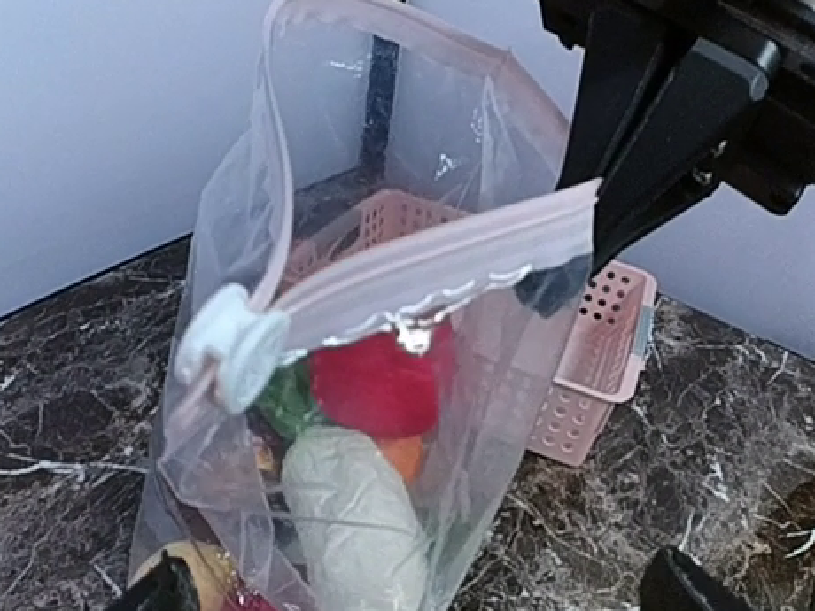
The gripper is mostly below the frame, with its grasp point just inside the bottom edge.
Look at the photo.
Q: Estimate the distance from the fingertips to the bag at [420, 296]. Give it in cm. Just the number.
A: 5
Q: how far left-right is the basket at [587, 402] relative to the hand
Give it in cm. Just the number. Positive means left.
A: -12
Q: how far is the basket in front of gripper along the direction its pointing
Give it in cm. Just the number.
A: 27
